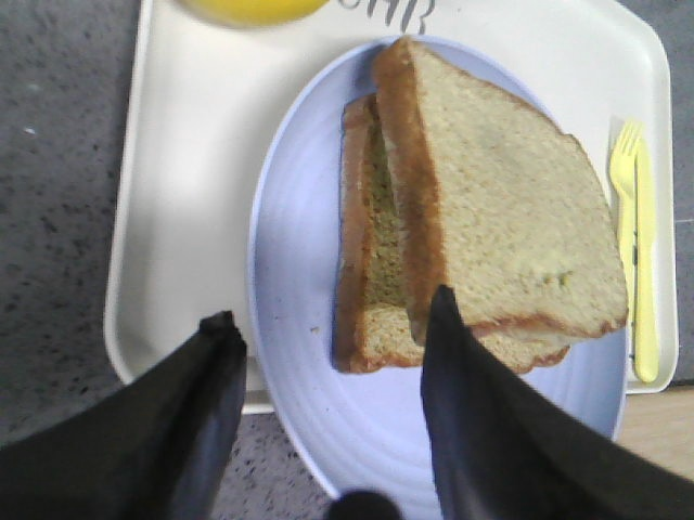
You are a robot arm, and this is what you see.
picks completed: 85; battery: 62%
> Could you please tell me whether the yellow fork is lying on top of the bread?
No, the yellow fork is off to the right of the bread.
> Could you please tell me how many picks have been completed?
85 picks
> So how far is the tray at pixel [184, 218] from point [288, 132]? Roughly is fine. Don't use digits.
five centimetres
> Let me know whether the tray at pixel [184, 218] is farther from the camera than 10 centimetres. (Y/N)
Y
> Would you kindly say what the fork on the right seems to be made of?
It seems to be made of yellow plastic.
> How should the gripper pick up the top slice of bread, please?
Please grip it gently by its crust edges so that it isn't squashed or torn.
